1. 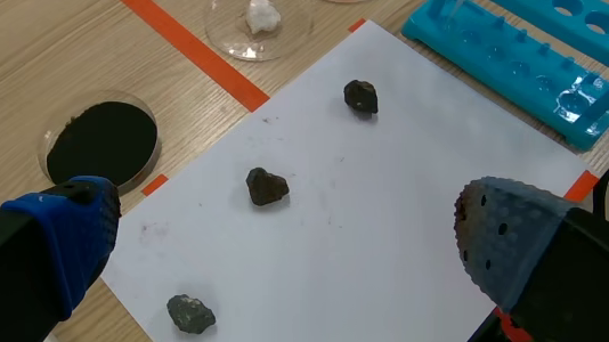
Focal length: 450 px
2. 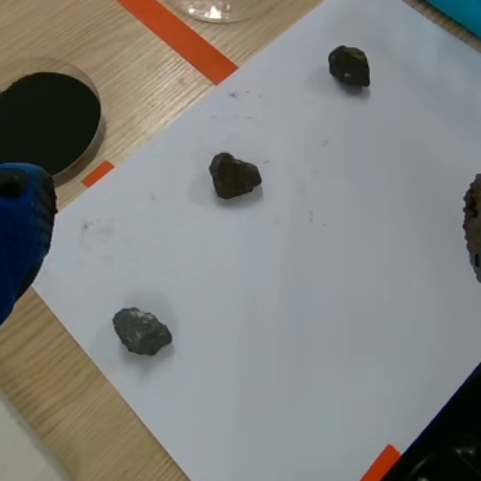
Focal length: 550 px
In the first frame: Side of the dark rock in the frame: left.
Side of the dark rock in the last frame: left.
